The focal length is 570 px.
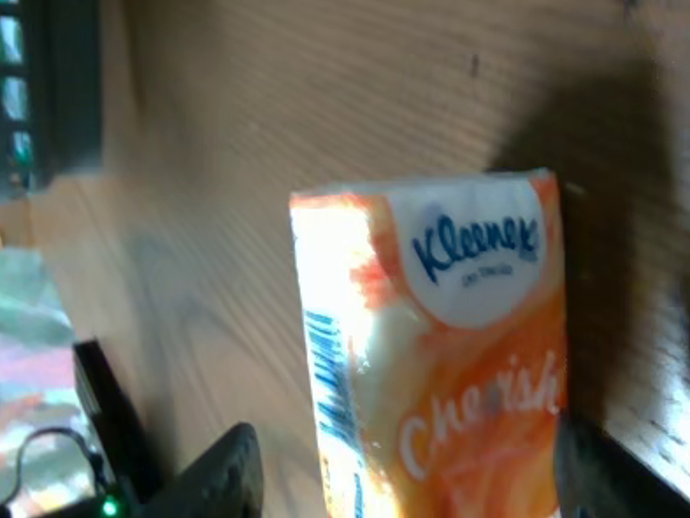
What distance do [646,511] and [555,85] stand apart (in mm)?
81

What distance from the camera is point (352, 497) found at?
99 mm

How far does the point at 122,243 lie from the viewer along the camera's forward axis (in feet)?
1.39

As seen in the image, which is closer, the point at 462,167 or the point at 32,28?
the point at 462,167

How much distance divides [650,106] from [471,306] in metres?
0.05

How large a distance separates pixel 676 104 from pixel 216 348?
0.25 meters

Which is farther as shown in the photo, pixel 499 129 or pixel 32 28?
pixel 32 28

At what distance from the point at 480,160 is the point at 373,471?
73mm

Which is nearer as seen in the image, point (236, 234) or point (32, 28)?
point (236, 234)

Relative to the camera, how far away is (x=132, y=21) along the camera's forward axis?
1.072ft

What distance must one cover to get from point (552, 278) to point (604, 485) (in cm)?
4.3

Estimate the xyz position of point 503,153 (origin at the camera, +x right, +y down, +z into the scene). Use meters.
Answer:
(0.035, -0.024, 0.124)

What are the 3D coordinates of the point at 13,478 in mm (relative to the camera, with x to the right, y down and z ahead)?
(-537, 357, 971)

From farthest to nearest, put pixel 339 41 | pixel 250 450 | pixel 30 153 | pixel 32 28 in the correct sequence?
pixel 30 153, pixel 32 28, pixel 339 41, pixel 250 450

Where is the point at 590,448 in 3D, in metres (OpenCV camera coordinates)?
(0.034, 0.026, 0.075)

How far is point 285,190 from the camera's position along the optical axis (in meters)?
0.21

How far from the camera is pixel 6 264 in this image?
0.88m

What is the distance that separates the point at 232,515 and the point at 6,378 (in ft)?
3.26

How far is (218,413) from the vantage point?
1.009ft

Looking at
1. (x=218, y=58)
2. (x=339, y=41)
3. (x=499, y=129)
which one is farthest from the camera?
(x=218, y=58)

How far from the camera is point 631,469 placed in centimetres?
6.8

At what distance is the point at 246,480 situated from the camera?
0.291ft

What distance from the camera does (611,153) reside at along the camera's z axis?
0.10 m
